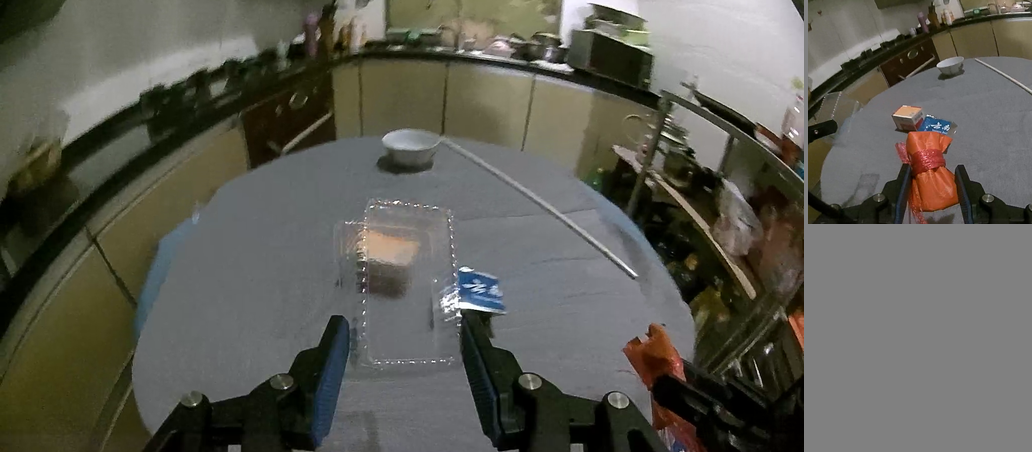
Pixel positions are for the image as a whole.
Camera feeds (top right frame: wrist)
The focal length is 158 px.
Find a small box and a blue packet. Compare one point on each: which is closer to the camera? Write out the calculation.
Small box: at (908, 117), depth ≈ 38.4 cm
Blue packet: at (938, 126), depth ≈ 32.8 cm
Depths: 32.8 < 38.4
Closer to the camera: blue packet
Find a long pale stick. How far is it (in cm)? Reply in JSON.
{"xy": [1024, 88], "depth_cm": 38.3}
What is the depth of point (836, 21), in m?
0.959
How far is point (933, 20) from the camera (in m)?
1.677
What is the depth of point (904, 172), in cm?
10.3
